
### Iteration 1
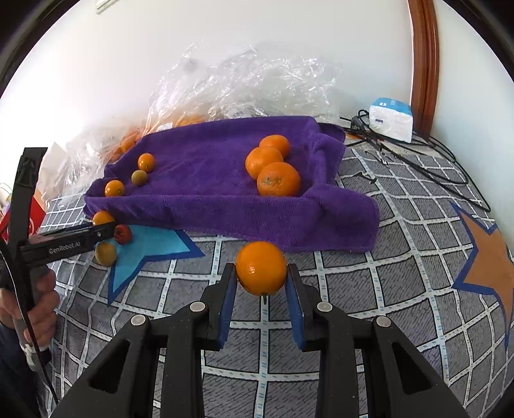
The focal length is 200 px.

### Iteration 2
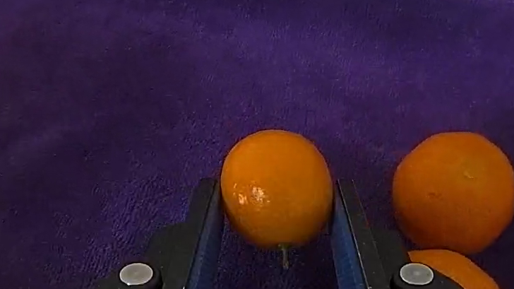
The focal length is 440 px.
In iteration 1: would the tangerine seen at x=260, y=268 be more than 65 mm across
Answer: no
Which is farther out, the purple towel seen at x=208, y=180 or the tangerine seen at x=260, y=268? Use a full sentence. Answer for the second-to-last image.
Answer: From the camera's viewpoint, the farther of the purple towel seen at x=208, y=180 and the tangerine seen at x=260, y=268 is the purple towel.
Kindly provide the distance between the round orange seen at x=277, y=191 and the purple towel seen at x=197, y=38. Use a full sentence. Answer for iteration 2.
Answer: The direct distance between the round orange seen at x=277, y=191 and the purple towel seen at x=197, y=38 works out to 95 mm.
